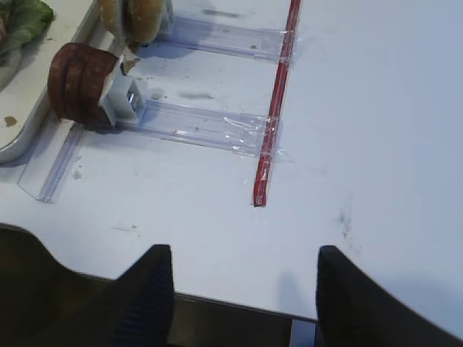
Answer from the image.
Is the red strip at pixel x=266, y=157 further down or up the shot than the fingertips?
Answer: Up.
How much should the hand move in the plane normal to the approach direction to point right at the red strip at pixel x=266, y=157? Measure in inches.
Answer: 0.8 inches right; 1.3 inches down.
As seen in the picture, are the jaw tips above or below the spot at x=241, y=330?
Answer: Above.
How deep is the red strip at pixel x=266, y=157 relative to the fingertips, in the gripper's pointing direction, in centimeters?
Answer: About 20.3 centimeters.
